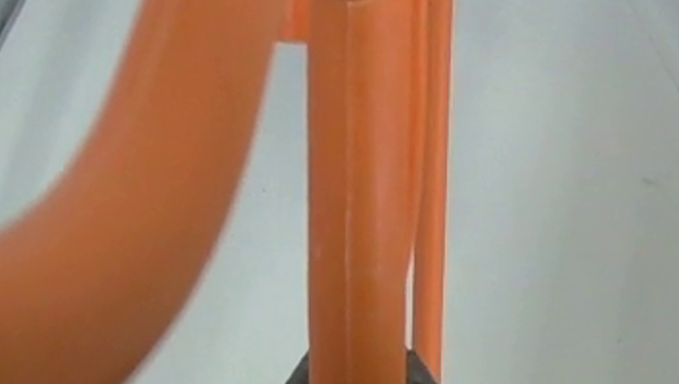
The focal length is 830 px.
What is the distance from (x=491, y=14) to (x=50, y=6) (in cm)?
31.0

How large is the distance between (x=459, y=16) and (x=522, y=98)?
0.078 metres

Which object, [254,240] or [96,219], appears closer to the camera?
[96,219]

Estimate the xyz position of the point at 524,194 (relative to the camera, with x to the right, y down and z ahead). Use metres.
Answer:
(0.122, 0.002, 0.539)

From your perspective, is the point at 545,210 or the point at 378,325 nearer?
the point at 378,325

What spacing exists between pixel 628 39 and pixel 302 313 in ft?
1.004

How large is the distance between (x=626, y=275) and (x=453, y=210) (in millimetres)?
118

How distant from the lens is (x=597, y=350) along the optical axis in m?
0.496

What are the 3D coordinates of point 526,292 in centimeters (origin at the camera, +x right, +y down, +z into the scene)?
(11.8, 6.4, 51.0)

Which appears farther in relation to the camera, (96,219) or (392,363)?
(392,363)

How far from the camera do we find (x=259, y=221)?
529 millimetres

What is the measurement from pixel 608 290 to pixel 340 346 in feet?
1.514

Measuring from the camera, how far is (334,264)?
8.5 cm

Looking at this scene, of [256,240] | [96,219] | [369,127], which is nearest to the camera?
[96,219]

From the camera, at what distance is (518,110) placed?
565 millimetres

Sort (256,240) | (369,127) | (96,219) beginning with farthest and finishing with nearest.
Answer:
(256,240)
(369,127)
(96,219)

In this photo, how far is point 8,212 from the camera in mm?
528

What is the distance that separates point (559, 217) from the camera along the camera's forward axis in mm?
533

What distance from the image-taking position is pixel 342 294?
8.5 cm

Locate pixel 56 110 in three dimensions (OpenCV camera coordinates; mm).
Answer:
(-187, -53, 560)

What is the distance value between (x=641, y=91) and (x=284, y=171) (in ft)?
0.833

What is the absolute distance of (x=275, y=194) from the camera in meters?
0.537

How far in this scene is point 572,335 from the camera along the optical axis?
499mm
